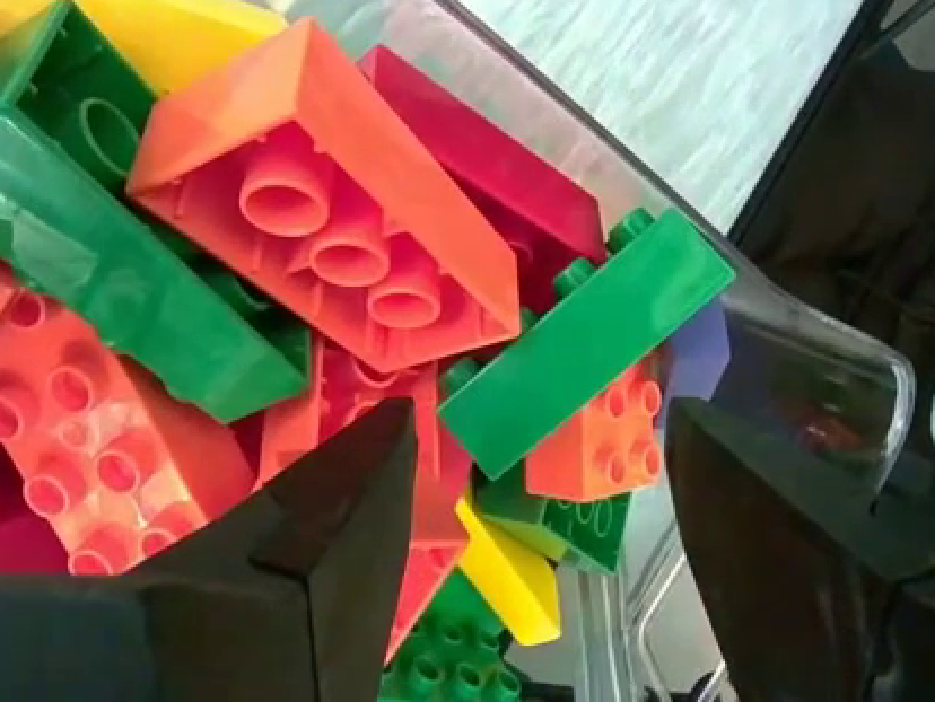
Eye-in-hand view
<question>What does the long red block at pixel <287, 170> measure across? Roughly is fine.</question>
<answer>about 4 cm</answer>
